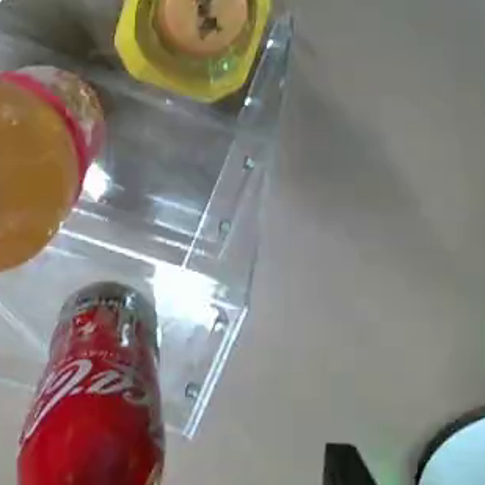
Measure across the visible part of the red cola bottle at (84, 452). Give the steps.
Actual size ≈ 4.8 cm
Edge pixels: (19, 452), (164, 452)
Apparent size = 164 - 19 = 145 px
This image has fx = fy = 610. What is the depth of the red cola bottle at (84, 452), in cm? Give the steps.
Depth = focal length × actual size / apparent size = 610 × 4.8 / 145 = 20.2 cm
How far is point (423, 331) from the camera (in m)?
0.50
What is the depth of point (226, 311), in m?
0.30
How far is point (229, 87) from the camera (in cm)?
26.9
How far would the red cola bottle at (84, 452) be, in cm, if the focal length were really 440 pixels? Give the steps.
Depth = focal length × actual size / apparent size = 440 × 4.8 / 145 = 14.6 cm
